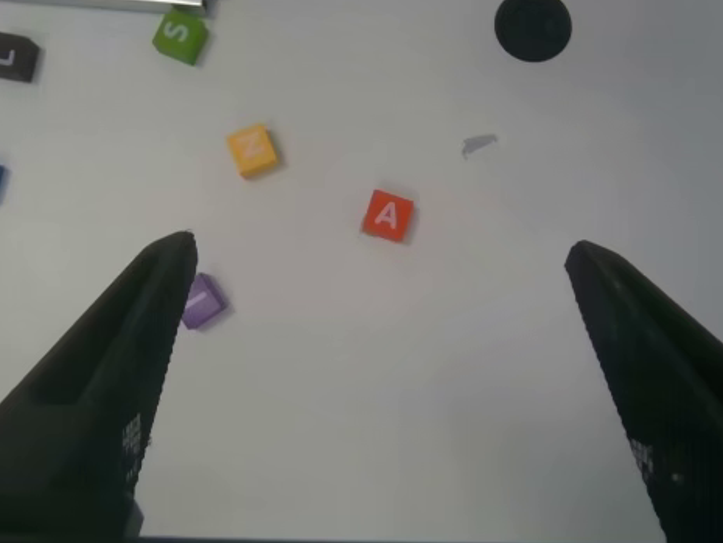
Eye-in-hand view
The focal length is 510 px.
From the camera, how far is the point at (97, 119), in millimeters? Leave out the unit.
371
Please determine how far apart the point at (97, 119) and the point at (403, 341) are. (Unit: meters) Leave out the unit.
0.282
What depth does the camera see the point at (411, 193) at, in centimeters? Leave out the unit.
37.5
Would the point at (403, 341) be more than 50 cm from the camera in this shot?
no
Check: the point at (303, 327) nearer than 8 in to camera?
no
